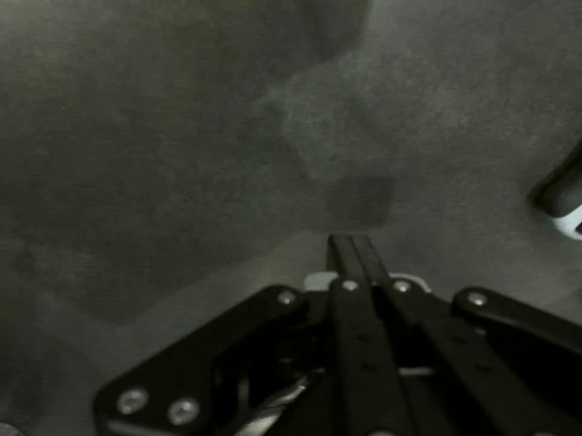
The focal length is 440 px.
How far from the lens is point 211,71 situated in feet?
0.56

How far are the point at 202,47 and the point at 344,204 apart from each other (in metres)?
0.09

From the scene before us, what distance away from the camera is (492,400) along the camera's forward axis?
78mm

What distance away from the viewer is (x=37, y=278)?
226 mm

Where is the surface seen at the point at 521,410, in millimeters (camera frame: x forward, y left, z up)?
(75, -38, -32)

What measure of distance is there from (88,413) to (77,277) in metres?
0.17

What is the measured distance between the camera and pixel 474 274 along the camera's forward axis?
0.24 metres

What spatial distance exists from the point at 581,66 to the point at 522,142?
3.5 centimetres

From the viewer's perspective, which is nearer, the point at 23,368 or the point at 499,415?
the point at 499,415

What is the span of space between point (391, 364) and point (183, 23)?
13.7 centimetres

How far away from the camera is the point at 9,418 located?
0.29 metres

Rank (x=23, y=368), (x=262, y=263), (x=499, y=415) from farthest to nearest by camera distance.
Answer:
(x=23, y=368), (x=262, y=263), (x=499, y=415)

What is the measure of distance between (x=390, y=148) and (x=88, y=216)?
0.14 m

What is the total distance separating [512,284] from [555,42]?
0.423ft

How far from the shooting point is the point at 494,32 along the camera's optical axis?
171 mm

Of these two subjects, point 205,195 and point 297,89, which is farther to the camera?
point 205,195

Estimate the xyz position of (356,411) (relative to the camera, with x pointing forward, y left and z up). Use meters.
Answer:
(0.073, -0.011, -0.032)

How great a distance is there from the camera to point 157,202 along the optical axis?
0.20 meters

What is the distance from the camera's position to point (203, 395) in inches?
3.39

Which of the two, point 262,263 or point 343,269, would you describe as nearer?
point 343,269

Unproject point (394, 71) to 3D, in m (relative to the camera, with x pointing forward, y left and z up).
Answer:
(0.177, -0.041, 0.058)

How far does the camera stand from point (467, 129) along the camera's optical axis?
19.4 cm

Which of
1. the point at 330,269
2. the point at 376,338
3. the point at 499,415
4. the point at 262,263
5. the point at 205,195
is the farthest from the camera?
the point at 262,263
